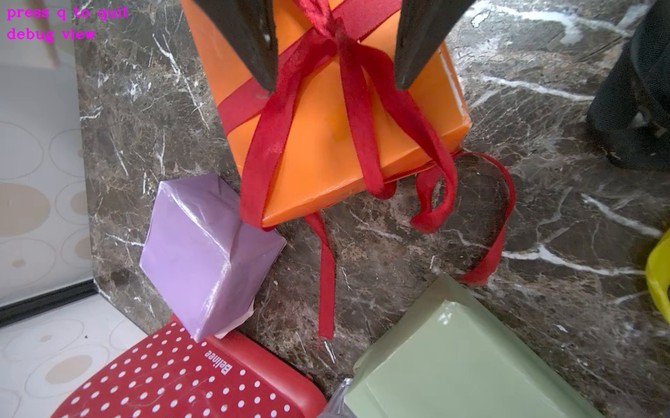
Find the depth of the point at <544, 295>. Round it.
19 cm
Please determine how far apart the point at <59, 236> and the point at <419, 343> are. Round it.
81 cm
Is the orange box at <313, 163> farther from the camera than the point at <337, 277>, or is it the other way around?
the point at <337, 277>
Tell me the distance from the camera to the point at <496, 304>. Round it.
20 cm
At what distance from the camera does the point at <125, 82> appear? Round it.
40 cm
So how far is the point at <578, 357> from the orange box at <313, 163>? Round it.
24 cm
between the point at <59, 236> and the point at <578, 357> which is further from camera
the point at <59, 236>
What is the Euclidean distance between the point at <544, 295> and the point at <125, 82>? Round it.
62 cm
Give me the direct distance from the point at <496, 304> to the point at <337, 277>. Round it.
15 cm
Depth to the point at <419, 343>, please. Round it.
17 cm
